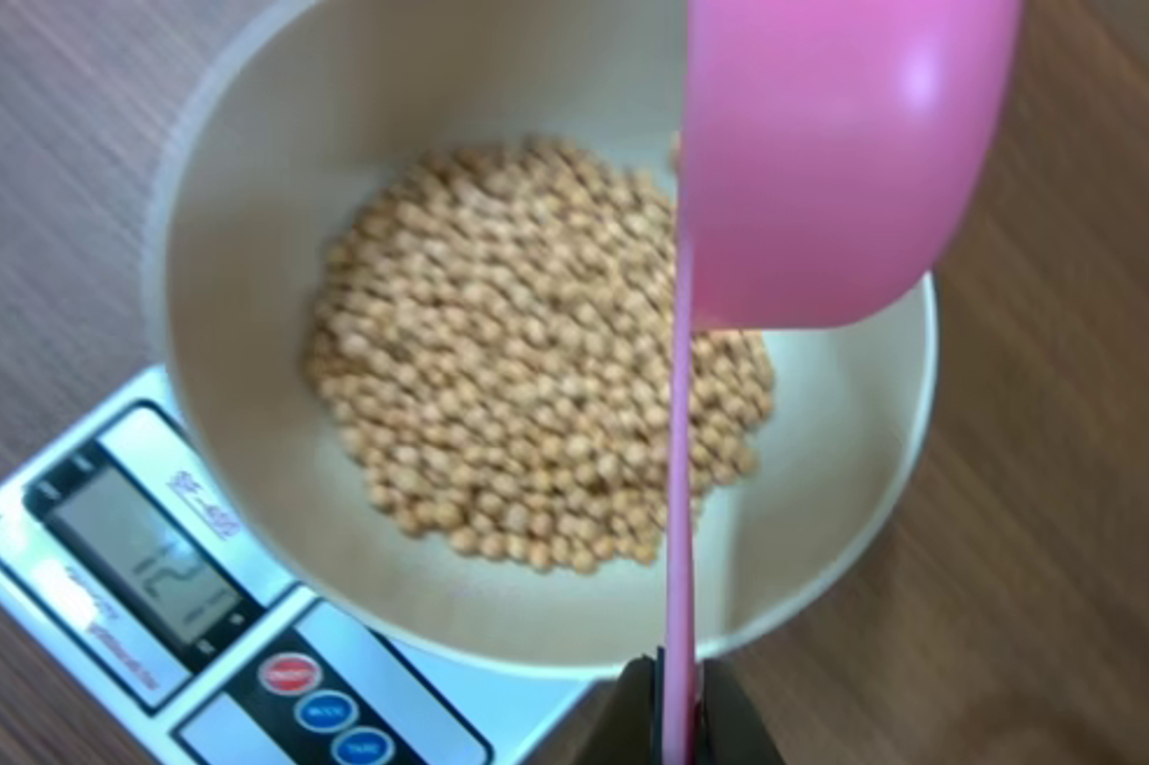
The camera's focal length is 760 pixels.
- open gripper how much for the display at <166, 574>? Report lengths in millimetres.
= 19
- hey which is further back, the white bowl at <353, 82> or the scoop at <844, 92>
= white bowl
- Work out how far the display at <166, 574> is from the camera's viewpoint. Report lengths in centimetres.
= 20.3
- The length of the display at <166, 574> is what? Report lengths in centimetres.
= 5.1
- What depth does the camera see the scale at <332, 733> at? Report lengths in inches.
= 8.1
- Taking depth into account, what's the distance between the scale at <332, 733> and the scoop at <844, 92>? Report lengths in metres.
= 0.205
